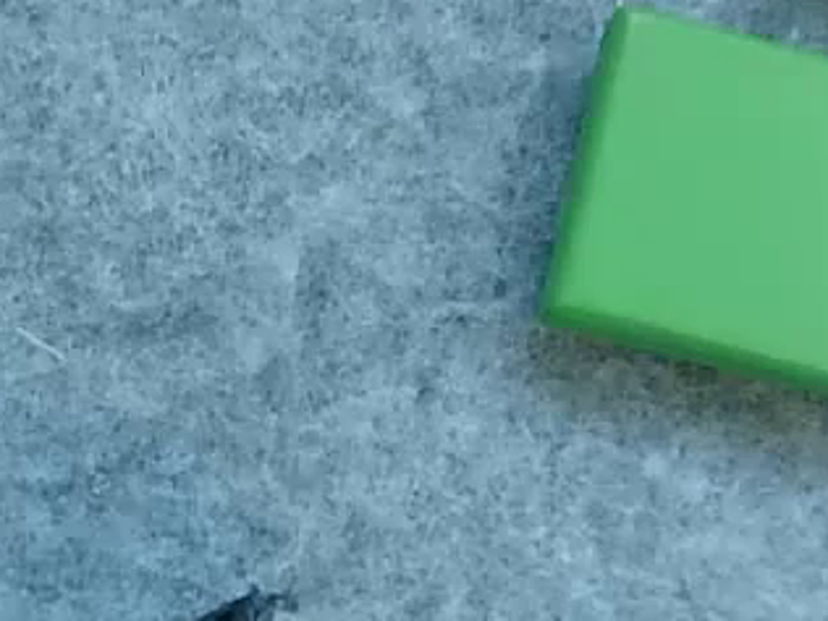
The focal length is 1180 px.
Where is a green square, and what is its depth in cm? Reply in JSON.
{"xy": [737, 195], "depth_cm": 12.6}
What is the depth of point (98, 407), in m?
0.134
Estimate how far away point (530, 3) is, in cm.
13.7
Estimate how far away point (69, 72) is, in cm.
13.7
